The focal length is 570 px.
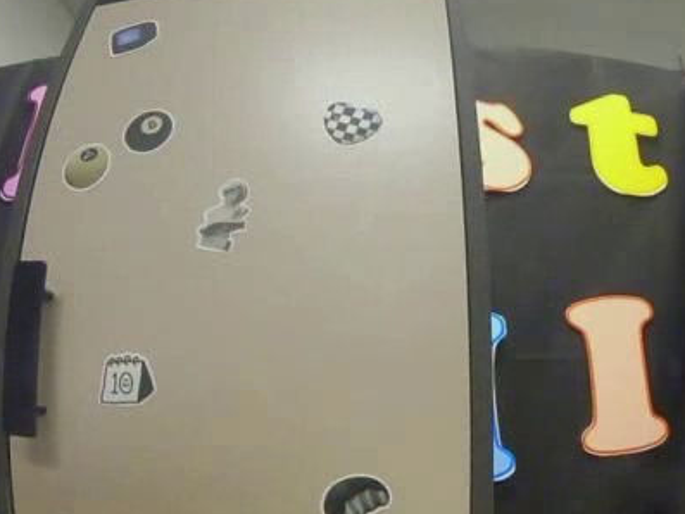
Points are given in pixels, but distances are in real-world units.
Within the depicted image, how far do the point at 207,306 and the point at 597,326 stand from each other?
2.373 ft

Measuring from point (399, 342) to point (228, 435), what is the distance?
13.6 centimetres

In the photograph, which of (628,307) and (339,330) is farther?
(628,307)

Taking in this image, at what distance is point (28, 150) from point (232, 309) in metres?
0.26

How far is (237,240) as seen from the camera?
392 millimetres

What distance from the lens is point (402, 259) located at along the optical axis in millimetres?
379

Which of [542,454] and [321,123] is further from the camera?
[542,454]

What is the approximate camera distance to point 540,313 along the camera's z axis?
89.7 cm

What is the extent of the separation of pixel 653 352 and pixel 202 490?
804 mm

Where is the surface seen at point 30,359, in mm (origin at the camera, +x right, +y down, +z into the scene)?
(-231, 76, 356)

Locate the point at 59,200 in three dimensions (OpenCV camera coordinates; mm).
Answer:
(-230, -59, 411)

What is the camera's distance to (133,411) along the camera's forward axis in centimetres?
35.8

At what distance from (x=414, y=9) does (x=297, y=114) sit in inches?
6.42

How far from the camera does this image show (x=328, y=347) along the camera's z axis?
0.36m

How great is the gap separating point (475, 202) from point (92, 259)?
287 millimetres

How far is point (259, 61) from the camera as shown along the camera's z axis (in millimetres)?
442

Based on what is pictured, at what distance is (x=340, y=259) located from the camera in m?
0.38

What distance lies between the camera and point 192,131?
1.388 feet

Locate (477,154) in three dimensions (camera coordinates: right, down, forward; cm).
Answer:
(9.8, -8.8, 39.8)

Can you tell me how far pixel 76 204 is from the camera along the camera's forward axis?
0.41 meters

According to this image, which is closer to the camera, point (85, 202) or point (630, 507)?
point (85, 202)
